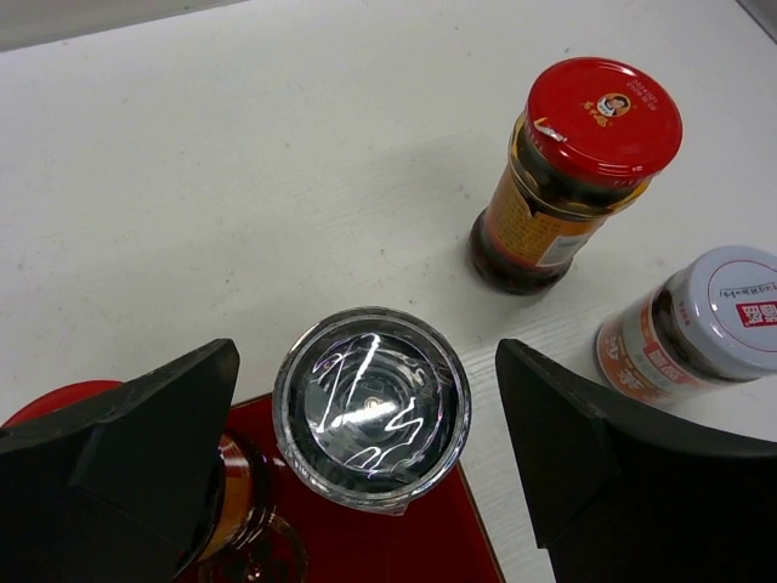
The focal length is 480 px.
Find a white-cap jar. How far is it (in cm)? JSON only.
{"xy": [699, 334], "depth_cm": 20.9}
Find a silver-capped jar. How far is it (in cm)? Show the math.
Location: (373, 403)
Opposite edges: (301, 478), (442, 336)
Size in pixels = sqrt((442 - 301)^2 + (478 - 336)^2) = 200 px
Physical size ≈ 6.3 cm
Distance = focal length * physical size / size in pixels = 480 * 6.3 / 200 = 15.1 cm
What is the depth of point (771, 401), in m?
0.29
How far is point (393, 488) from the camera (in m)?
0.14
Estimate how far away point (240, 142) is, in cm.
34.8
